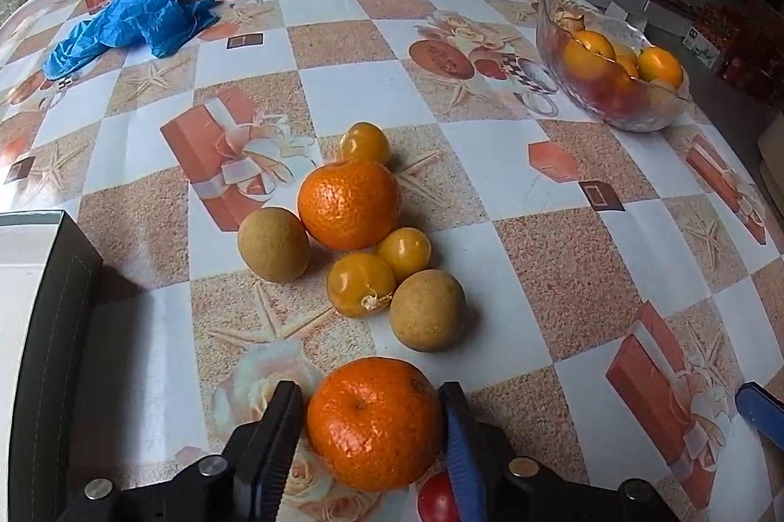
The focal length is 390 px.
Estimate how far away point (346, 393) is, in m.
0.102
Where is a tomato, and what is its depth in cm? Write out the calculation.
Pixel: (359, 282)
Edges: (326, 285), (395, 285)
Size in the image = 395 - 326 = 69 px
Real size: about 2.2 cm
Depth = focal length * real size / size in the image = 390 * 2.2 / 69 = 12.4 cm
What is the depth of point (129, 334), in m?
0.131
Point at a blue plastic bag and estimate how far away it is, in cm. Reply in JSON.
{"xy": [150, 12], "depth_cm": 20.9}
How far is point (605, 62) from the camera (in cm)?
16.6
